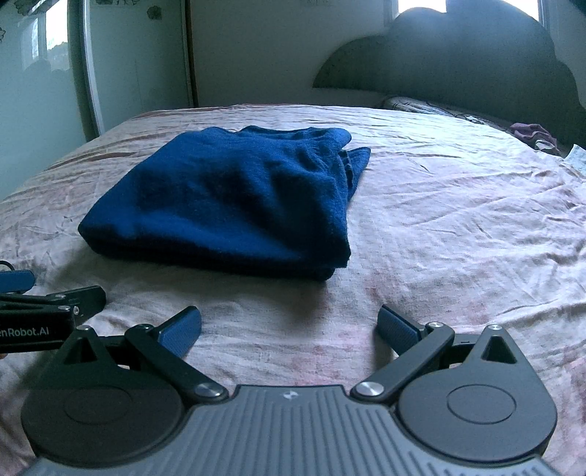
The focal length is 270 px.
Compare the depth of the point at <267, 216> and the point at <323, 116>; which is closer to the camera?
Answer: The point at <267, 216> is closer.
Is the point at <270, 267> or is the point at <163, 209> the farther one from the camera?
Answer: It's the point at <163, 209>.
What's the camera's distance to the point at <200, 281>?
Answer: The camera is 17.0 centimeters from the point at <200, 281>.
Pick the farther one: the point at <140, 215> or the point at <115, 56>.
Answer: Farther: the point at <115, 56>
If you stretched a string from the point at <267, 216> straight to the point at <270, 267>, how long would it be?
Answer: About 4.1 centimeters apart.
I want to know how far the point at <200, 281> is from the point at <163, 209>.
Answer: Just about 7.2 centimeters.
